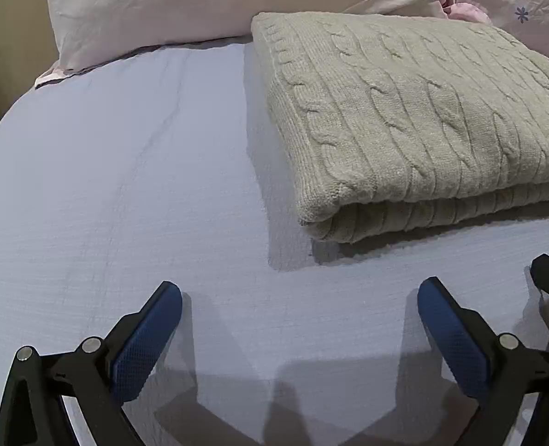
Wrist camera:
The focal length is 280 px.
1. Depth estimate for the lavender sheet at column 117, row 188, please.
15.5 cm.
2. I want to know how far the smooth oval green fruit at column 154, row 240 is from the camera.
Can't see any smooth oval green fruit.
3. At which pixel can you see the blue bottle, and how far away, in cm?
Not in this picture.
